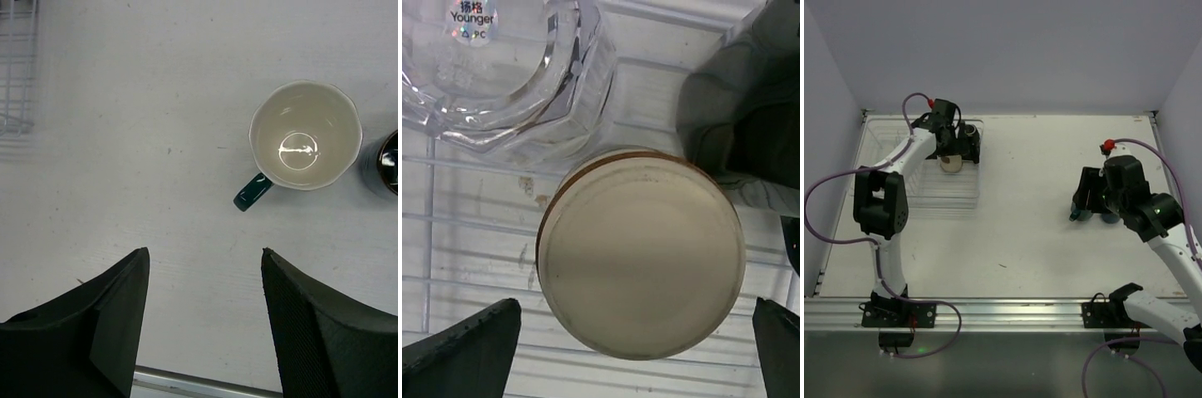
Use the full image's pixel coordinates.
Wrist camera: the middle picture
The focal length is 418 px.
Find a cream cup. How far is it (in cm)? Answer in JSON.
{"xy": [641, 254], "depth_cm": 12.5}
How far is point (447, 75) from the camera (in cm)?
10.7
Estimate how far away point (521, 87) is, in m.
0.110
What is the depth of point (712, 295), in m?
0.129
